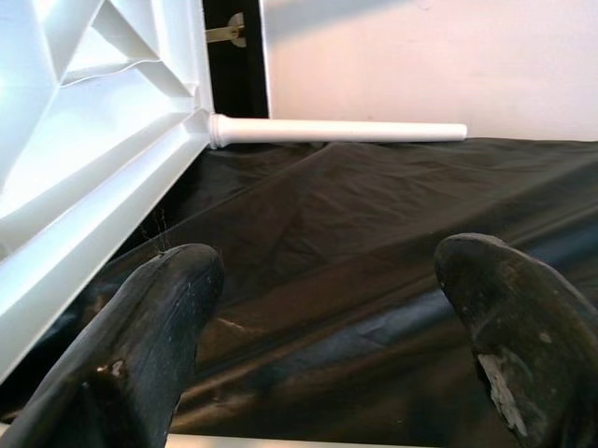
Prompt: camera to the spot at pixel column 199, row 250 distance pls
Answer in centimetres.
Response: I'd estimate 9.0 cm.

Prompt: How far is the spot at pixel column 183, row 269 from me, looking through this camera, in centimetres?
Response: 7.8 cm from the camera.

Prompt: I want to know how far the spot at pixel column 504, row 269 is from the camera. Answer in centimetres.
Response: I'd say 7.5 cm.

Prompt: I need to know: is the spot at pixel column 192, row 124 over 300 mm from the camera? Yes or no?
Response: yes

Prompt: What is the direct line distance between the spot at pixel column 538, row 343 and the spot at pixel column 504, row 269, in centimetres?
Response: roughly 1.6 cm

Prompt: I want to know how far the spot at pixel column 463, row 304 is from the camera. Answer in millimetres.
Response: It's 88 mm away.

